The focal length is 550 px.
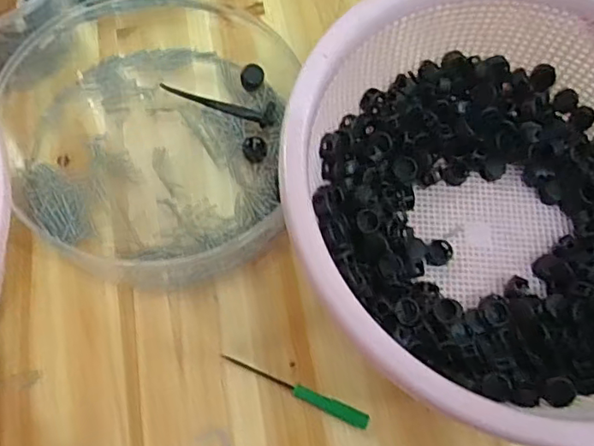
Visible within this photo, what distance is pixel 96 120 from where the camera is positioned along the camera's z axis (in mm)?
402

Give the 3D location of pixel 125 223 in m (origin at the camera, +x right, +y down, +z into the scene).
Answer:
(-0.115, 0.001, 0.371)

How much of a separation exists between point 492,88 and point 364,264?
0.163 meters

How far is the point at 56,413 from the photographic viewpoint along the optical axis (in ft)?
1.062

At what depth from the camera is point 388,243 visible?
35.0cm

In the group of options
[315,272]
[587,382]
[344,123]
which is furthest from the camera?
[344,123]

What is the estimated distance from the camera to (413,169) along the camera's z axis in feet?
1.257

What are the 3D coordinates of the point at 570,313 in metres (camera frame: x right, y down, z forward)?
(0.168, 0.056, 0.336)

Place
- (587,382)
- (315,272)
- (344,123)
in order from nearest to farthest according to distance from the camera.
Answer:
(315,272)
(587,382)
(344,123)

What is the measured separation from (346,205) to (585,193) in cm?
16.9

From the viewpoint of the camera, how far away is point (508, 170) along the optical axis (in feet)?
1.323

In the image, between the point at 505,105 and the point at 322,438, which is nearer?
the point at 322,438

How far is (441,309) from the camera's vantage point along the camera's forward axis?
342mm

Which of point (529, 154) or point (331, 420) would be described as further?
point (529, 154)

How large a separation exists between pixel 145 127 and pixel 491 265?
26.3 centimetres

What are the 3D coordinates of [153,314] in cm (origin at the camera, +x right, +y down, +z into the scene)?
(-9.2, 6.0, 35.2)

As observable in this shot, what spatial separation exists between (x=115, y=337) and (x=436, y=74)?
282 mm

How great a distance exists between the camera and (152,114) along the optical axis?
0.407 m

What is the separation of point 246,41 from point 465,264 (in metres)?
0.240

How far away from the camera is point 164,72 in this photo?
422mm

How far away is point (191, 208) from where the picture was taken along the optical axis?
37.7cm

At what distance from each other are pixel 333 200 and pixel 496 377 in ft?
0.470
